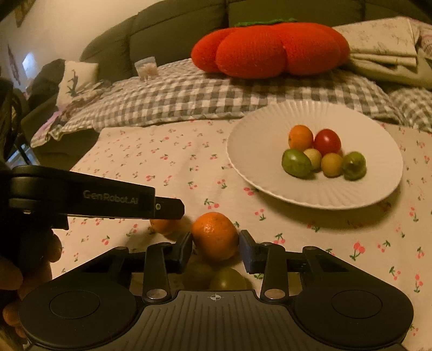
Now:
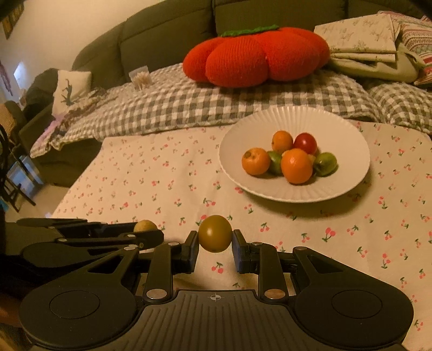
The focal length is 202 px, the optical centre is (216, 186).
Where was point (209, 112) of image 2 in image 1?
[218, 104]
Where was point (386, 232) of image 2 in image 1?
[418, 249]
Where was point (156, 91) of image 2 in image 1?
[161, 81]
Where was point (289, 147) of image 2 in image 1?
[309, 143]
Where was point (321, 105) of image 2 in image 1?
[342, 103]
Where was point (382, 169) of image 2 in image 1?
[410, 176]
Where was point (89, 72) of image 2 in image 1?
[96, 64]
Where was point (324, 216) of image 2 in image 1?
[351, 228]
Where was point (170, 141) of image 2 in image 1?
[172, 133]
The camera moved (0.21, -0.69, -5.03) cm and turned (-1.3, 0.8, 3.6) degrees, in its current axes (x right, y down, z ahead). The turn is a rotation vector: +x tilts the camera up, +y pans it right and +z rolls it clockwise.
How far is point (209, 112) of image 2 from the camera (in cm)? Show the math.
In image 1: (218, 104)
Lens distortion: too large to triangulate
Estimated depth ≈ 39.6 cm
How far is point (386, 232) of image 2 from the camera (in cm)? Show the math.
In image 1: (418, 249)
Lens distortion: too large to triangulate
Estimated depth ≈ 16.6 cm
